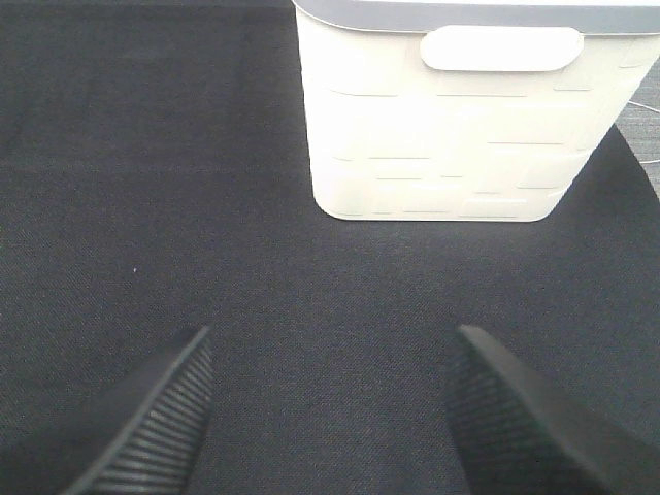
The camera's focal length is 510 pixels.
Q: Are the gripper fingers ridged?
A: Yes, the gripper fingers have ridges.
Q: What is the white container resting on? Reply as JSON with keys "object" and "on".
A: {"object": "white container", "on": "black surface"}
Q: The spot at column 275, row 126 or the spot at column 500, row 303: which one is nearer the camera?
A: the spot at column 500, row 303
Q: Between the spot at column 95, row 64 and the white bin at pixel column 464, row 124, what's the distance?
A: 43.4 cm
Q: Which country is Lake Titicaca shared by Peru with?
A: Peru shares Lake Titicaca with Bolivia.
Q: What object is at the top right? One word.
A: Bin
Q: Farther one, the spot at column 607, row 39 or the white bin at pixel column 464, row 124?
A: the white bin at pixel column 464, row 124
